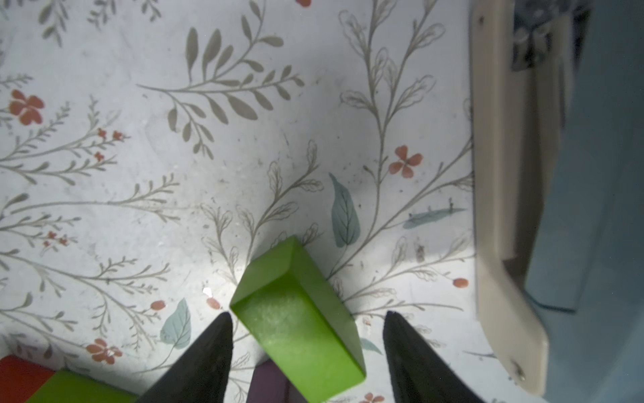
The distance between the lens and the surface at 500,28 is seventy-seven millimetres.
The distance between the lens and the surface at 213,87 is ninety-five millimetres.
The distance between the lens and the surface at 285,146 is one hundred one millimetres.
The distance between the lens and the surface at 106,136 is one hundred one millimetres.
